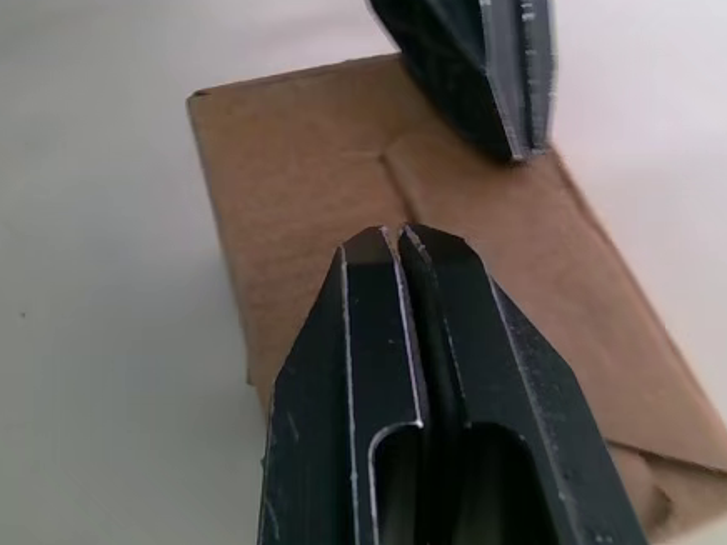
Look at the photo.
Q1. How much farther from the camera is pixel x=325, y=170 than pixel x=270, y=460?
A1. Approx. 6.2 centimetres.

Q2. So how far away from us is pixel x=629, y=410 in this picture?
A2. Approx. 10.3 centimetres.

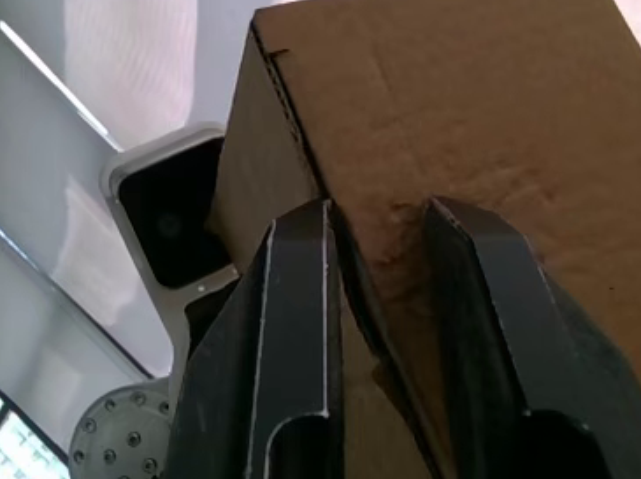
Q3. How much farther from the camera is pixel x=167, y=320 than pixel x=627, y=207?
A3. Approx. 12.0 centimetres.

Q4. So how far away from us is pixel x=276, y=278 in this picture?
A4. Approx. 7.9 centimetres.

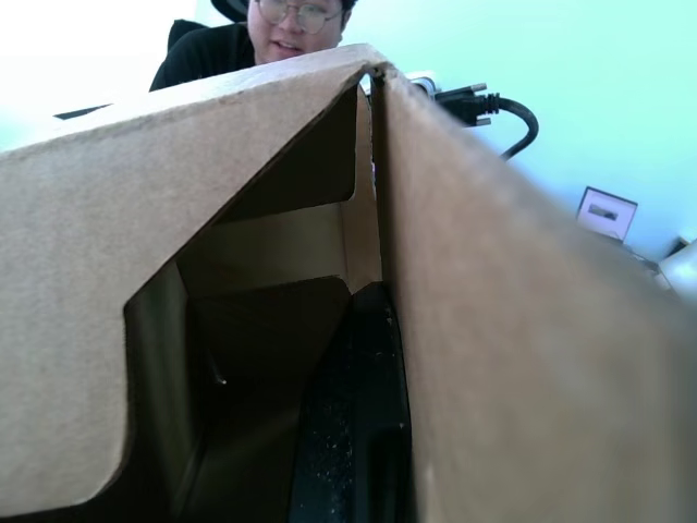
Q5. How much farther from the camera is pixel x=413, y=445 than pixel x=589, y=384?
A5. Approx. 2.5 centimetres.

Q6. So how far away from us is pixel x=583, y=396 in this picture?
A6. Approx. 3.6 centimetres.

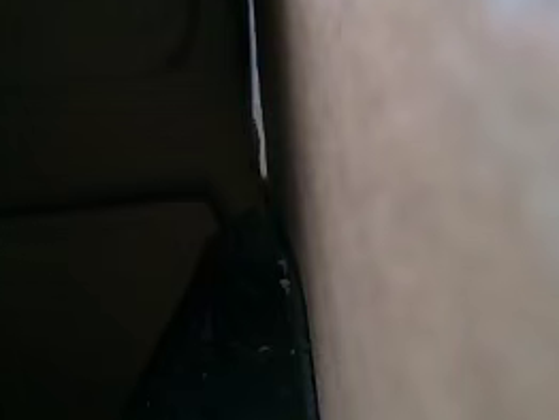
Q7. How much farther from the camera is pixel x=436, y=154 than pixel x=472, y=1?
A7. Approx. 2.6 centimetres.

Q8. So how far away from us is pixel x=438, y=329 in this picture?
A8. Approx. 7.2 centimetres.

